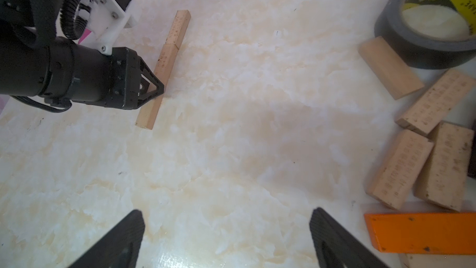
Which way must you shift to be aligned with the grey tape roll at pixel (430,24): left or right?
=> Compared with the jaws, the grey tape roll at pixel (430,24) is off to the right.
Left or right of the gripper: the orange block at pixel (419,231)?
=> Relative to the gripper, the orange block at pixel (419,231) is on the right.
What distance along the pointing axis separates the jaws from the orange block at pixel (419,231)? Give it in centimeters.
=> The fingertips would draw even with the orange block at pixel (419,231) after a forward move of 3.9 cm.
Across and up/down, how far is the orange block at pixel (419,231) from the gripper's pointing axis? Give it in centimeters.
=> To line the gripper up with the orange block at pixel (419,231) in its own frame, it should move 17.8 cm right and 6.8 cm down.
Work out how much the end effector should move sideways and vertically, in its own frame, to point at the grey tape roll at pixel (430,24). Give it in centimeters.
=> The alignment correction needed for the grey tape roll at pixel (430,24) in the gripper's frame is 26.2 cm right and 8.9 cm up.
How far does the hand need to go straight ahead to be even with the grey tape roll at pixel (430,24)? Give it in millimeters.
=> The axial distance from the jaws to the grey tape roll at pixel (430,24) is 189 mm.
